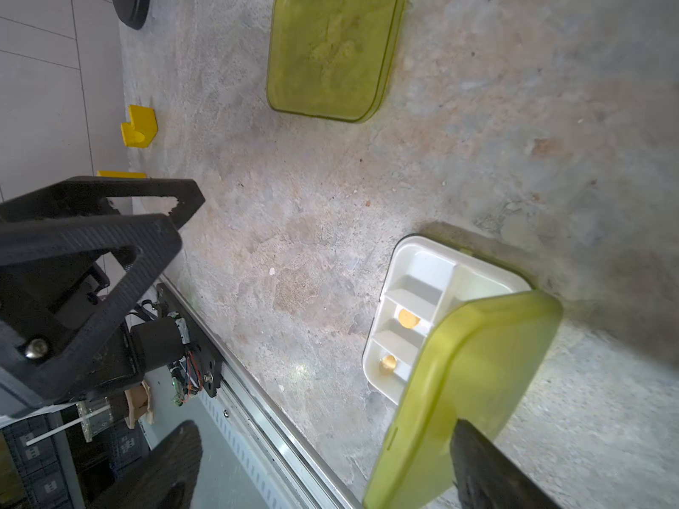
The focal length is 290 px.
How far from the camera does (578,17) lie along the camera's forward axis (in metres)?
0.12

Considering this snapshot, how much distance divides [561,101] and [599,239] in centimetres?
5.3

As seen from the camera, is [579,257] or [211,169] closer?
[579,257]

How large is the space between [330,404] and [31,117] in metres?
0.63

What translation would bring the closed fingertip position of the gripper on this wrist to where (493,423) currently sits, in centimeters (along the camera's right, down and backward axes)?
(7.9, 2.0, -4.6)

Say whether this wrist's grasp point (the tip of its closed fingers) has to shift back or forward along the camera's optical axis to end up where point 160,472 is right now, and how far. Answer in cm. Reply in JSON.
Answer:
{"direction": "back", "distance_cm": 2.8}

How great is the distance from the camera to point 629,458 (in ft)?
0.40

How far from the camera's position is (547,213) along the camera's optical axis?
12.9cm

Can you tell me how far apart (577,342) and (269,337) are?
234 mm

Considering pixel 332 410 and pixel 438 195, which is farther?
pixel 332 410

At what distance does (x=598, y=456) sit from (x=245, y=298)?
27.7 centimetres

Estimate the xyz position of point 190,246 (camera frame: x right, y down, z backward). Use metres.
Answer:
(-0.203, -0.010, -0.375)

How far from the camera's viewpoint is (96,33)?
0.47m

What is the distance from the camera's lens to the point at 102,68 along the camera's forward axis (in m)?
0.49

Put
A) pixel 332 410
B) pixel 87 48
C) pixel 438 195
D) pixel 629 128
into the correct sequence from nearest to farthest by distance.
pixel 629 128
pixel 438 195
pixel 332 410
pixel 87 48

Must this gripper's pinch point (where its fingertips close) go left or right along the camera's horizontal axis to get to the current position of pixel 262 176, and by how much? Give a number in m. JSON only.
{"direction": "left", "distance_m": 0.064}

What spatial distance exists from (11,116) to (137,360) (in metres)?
0.43

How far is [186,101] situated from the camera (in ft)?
1.07

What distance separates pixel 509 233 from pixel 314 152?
0.442ft

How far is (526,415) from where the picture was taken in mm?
142

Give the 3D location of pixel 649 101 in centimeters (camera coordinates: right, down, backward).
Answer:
(10.5, -4.8, -10.9)

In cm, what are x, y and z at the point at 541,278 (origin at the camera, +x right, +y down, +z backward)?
(8.9, 1.0, -13.3)

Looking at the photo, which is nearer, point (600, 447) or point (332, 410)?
point (600, 447)

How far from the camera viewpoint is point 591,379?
0.412 ft

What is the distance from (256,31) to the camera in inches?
9.18

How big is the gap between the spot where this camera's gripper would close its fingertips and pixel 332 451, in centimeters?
18.2

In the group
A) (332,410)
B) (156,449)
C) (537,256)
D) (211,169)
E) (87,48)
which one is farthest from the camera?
(87,48)
